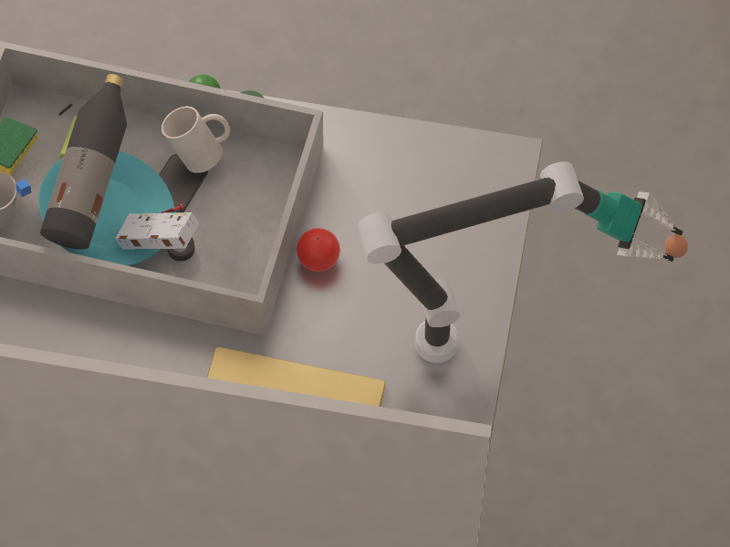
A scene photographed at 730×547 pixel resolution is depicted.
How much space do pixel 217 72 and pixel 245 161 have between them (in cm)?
112.2

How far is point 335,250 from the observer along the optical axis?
13.699 feet

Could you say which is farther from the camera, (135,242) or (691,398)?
(691,398)

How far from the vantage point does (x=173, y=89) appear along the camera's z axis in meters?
4.280

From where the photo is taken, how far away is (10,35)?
17.909ft

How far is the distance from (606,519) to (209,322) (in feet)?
3.703

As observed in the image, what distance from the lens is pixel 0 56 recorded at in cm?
429.2

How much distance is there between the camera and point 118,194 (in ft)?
13.977

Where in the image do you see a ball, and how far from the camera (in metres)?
(676, 245), 4.035 metres

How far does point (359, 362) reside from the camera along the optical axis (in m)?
4.131

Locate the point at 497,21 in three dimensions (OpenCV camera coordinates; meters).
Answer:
(0.304, -0.578, 5.483)

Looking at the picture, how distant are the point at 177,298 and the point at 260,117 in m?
0.390

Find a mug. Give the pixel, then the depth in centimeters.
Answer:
(194, 138), 422.0 centimeters

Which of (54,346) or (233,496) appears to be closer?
(233,496)

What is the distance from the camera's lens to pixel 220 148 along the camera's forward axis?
428.6 cm

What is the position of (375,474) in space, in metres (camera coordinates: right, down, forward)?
(0.016, 0.307, 3.646)

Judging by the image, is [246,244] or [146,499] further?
[246,244]

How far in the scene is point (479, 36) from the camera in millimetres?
5463

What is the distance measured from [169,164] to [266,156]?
0.177 m
